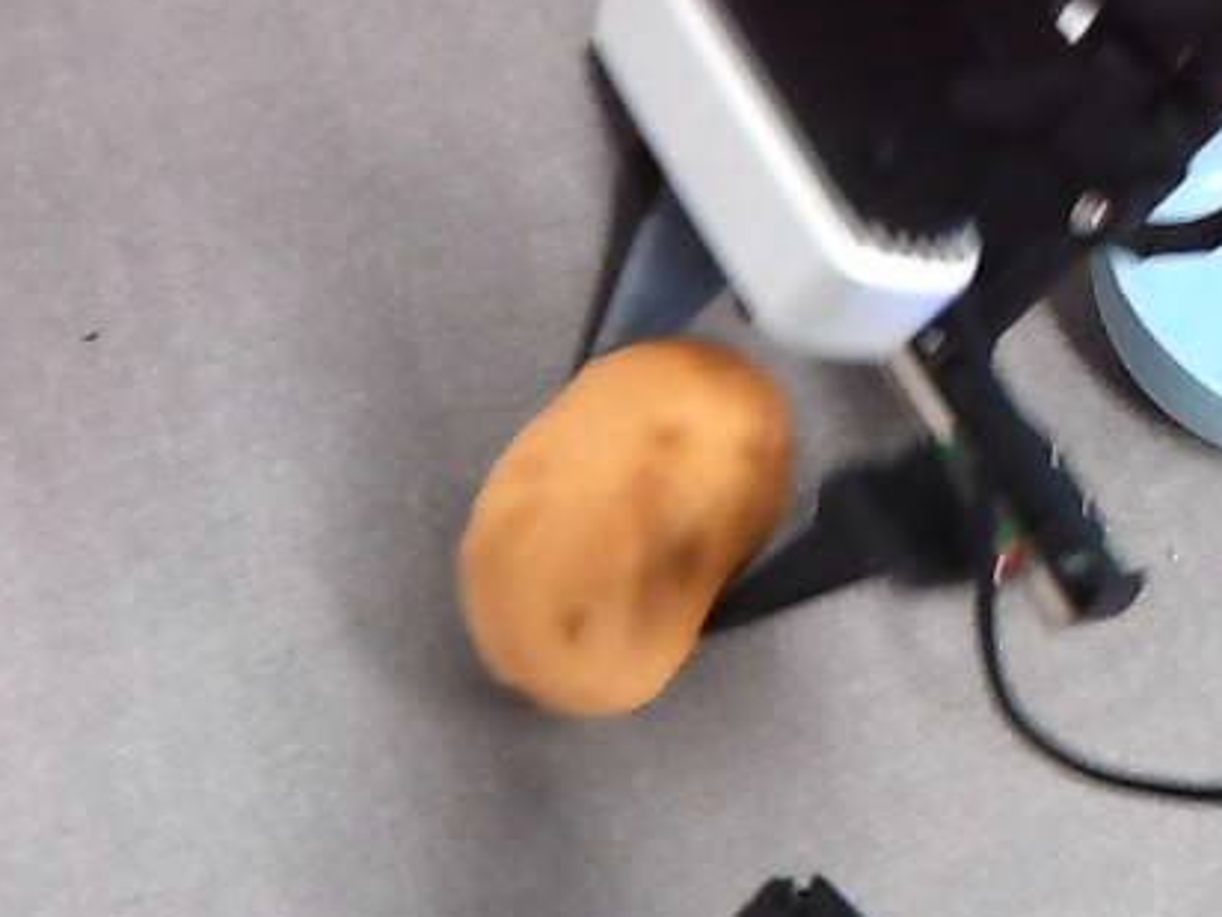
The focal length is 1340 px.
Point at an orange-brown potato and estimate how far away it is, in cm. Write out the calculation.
Location: (639, 488)
Edges: (509, 685), (729, 350)
Size in the image = sqrt((729 - 509)^2 + (685 - 350)^2) = 401 px
Actual size ≈ 9.0 cm
Depth = focal length * actual size / size in the image = 1340 * 9.0 / 401 = 30.1 cm
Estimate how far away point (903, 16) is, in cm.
18.6
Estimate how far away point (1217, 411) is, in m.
0.33
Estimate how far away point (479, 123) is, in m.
0.38
